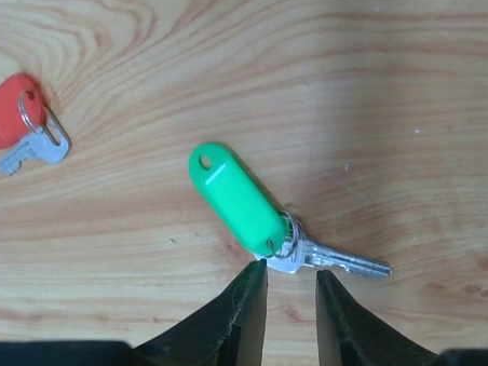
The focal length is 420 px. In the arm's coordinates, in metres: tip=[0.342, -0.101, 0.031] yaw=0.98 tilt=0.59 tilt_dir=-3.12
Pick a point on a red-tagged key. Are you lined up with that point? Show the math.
Red-tagged key: pixel (1, 124)
Going straight down, the gripper lands at: (301, 259)
Offset right in the picture ≈ -0.143 m
Offset up in the picture ≈ 0.040 m
Picture right, in the arm's axes = (cos(yaw), sin(yaw)) = (cos(0.98), sin(0.98)) = (0.557, 0.830)
Picture up, in the arm's axes = (-sin(yaw), cos(yaw)) = (-0.830, 0.557)
Move = offset right · picture right + offset up · picture up = -0.143 · (0.557, 0.830) + 0.040 · (-0.830, 0.557) = (-0.113, -0.096) m
New position = tip + move = (0.342, -0.101) + (-0.113, -0.096) = (0.229, -0.197) m
Length of the move = √((-0.113)² + (-0.096)²) = 0.148 m
Lined up (within 0.02 m)? 0.148 ≥ 0.02, so no
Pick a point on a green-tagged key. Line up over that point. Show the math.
Green-tagged key: pixel (222, 181)
Going straight down, the gripper lands at: (301, 259)
Offset right in the picture ≈ -0.031 m
Offset up in the picture ≈ 0.028 m
Picture right, in the arm's axes = (cos(yaw), sin(yaw)) = (cos(0.98), sin(0.98)) = (0.557, 0.830)
Picture up, in the arm's axes = (-sin(yaw), cos(yaw)) = (-0.830, 0.557)
Move = offset right · picture right + offset up · picture up = -0.031 · (0.557, 0.830) + 0.028 · (-0.830, 0.557) = (-0.041, -0.010) m
New position = tip + move = (0.342, -0.101) + (-0.041, -0.010) = (0.301, -0.111) m
Length of the move = √((-0.041)² + (-0.010)²) = 0.042 m
Lined up already (within 0.02 m)? 0.042 ≥ 0.02, so no
